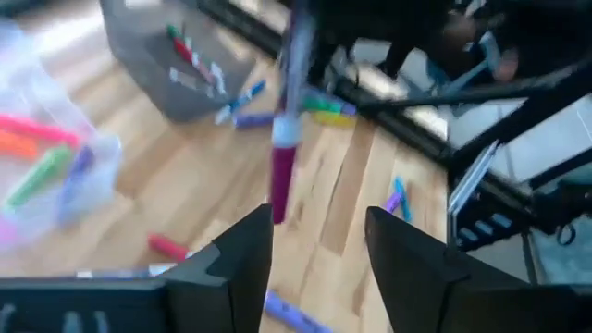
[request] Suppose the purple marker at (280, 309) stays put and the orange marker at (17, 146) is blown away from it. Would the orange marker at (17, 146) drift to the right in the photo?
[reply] no
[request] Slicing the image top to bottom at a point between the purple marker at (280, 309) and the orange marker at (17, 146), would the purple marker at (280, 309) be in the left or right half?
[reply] right
